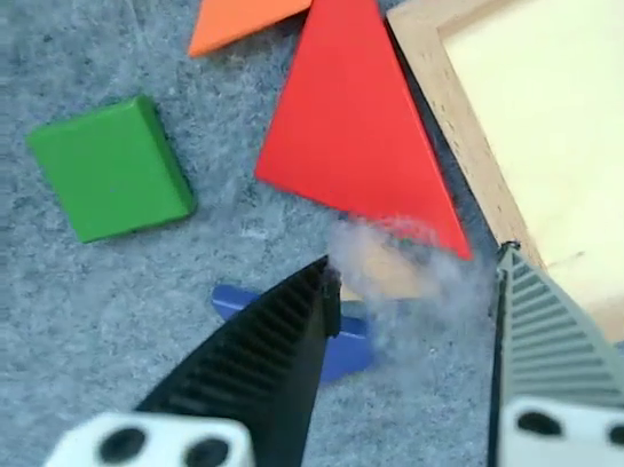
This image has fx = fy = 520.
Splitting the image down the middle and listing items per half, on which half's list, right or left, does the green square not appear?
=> right
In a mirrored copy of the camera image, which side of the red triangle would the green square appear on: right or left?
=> right
